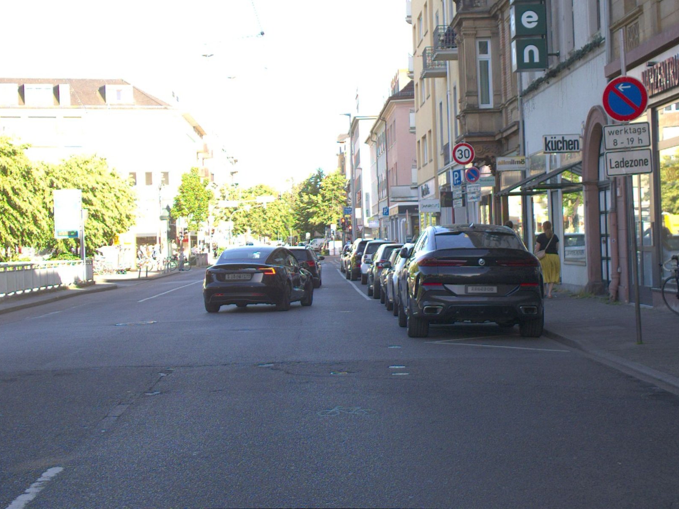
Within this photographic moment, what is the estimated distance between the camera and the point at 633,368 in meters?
16.6

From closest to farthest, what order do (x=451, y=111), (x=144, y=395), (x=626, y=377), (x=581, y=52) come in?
(x=144, y=395)
(x=626, y=377)
(x=581, y=52)
(x=451, y=111)

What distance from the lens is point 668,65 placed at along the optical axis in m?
25.1

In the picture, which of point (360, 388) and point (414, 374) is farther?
point (414, 374)

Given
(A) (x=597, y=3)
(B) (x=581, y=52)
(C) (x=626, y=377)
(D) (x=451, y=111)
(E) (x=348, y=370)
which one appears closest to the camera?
(C) (x=626, y=377)

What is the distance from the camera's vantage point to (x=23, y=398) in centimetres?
1452

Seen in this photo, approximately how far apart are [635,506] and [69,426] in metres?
5.45

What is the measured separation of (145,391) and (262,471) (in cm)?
566

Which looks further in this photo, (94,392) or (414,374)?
(414,374)

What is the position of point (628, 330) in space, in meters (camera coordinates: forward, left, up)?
(21.82, -4.31, -1.13)

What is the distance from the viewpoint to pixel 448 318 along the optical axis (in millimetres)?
20808

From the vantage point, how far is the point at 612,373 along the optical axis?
1598cm

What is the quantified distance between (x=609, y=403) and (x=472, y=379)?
2.46 metres

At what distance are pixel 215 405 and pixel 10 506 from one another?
4976 mm

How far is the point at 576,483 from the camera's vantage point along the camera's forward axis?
9015mm

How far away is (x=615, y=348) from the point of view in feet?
61.8

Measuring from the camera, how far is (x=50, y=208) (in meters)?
75.5

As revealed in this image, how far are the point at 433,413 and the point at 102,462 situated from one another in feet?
11.1

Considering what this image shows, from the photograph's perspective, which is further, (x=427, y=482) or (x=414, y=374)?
(x=414, y=374)

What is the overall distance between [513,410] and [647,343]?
705 centimetres

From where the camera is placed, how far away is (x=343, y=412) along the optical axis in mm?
12651

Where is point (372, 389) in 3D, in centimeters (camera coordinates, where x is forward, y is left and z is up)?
(1444, -32, -133)

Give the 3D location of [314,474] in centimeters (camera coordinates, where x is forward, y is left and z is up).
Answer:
(935, 16, -140)
